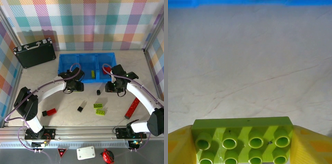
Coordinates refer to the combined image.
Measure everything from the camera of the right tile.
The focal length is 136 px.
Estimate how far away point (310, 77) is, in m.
0.176
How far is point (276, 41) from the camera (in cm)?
16.1
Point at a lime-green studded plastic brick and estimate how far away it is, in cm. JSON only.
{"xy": [241, 124], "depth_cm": 8.5}
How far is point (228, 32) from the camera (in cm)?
15.2
